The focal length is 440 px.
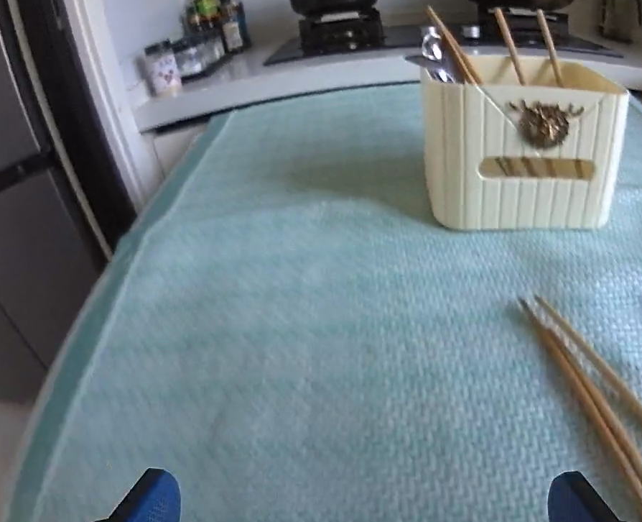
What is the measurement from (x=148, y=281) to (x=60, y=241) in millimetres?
677

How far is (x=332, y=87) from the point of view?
757 millimetres

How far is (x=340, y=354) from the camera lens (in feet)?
0.892

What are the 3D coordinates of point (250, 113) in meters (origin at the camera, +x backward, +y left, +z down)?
(-0.752, 0.125, -0.262)

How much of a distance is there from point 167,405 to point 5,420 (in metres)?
1.554

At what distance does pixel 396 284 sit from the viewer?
0.317 meters

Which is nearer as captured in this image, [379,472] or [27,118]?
[379,472]

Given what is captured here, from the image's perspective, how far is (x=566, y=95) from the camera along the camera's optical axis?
0.272 metres

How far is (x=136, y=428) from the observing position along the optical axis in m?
0.251

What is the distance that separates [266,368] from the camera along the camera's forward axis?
27.2cm

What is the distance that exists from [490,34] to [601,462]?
97.5 cm

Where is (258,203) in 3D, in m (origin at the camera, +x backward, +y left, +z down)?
(-0.456, 0.064, -0.060)

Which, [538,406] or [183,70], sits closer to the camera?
[538,406]

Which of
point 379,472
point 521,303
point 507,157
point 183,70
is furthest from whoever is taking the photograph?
point 183,70

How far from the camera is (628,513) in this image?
148mm

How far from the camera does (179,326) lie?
1.065ft

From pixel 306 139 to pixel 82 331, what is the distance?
382 mm

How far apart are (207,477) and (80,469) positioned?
0.309 ft

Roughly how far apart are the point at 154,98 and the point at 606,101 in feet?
2.624

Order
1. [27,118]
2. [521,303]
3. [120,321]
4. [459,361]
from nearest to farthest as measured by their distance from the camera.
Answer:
[459,361] → [521,303] → [120,321] → [27,118]

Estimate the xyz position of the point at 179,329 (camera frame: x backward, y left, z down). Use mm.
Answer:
(-321, 108, 48)

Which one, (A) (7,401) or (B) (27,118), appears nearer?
(B) (27,118)

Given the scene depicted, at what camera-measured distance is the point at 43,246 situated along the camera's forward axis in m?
0.900
